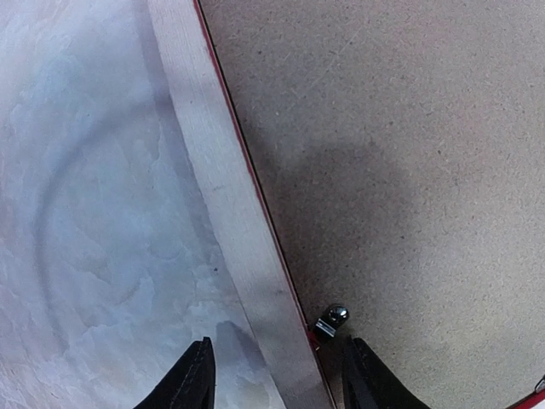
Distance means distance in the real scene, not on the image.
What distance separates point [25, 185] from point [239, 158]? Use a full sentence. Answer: The distance separating point [25, 185] and point [239, 158] is roughly 11.4 centimetres.
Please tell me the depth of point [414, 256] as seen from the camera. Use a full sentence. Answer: Along the camera's viewing axis, point [414, 256] is 9.0 centimetres out.
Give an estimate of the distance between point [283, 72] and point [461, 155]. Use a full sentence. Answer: The distance of point [283, 72] from point [461, 155] is about 6.4 centimetres.
